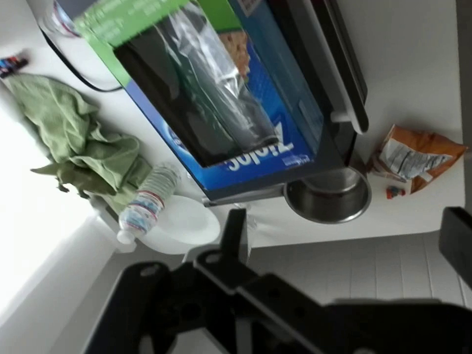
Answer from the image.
Is the bottle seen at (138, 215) more than 1 inch wide from edge to edge?
(A) No
(B) Yes
Answer: B
To sit in the horizontal centre of the image, should the bottle move right or left?
(A) left
(B) right
Answer: B
